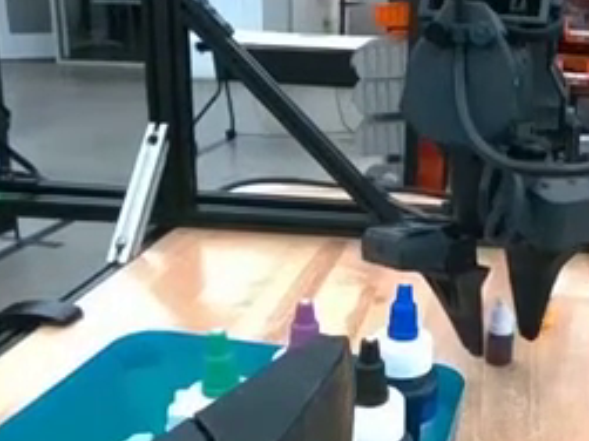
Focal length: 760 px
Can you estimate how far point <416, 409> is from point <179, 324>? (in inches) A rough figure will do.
Roughly 13in.
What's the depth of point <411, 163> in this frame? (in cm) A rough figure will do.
Roughly 284cm.
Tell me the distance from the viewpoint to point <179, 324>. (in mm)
Roughly 605mm.
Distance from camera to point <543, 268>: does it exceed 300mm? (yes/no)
Yes.
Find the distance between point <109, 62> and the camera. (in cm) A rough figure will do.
Roughly 523cm.
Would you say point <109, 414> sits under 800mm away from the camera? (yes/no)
Yes.
